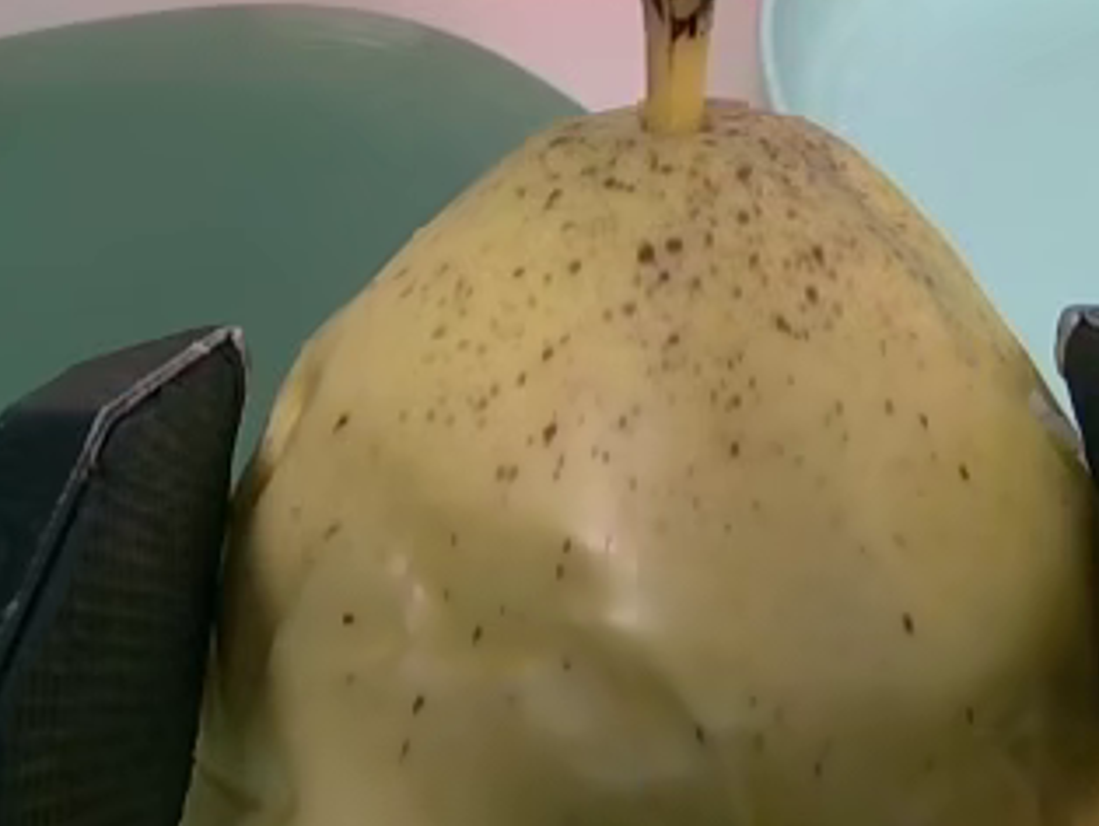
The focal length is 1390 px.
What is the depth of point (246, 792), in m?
0.083
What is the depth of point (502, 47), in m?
0.250
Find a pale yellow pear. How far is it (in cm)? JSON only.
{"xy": [684, 635], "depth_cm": 7.1}
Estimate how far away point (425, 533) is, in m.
0.078
